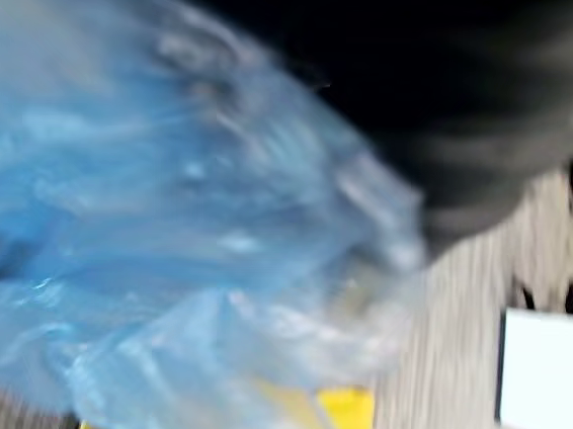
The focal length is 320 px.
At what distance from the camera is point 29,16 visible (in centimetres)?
6.9

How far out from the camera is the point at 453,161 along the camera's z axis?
6.9 centimetres

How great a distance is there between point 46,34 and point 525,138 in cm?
10.7

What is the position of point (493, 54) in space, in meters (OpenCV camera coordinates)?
(0.041, -0.031, 0.063)

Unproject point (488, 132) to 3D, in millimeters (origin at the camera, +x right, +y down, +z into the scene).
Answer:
(42, -17, 67)

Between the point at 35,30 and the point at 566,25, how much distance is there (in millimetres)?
107

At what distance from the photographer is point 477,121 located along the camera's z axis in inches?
2.57

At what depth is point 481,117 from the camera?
0.07m

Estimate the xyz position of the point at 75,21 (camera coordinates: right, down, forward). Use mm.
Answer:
(-47, -43, 72)

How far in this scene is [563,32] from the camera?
2.36 inches

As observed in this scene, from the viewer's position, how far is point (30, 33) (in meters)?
0.07

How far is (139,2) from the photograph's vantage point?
7.4 cm

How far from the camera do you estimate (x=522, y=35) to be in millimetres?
62

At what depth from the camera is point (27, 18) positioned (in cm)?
6.9
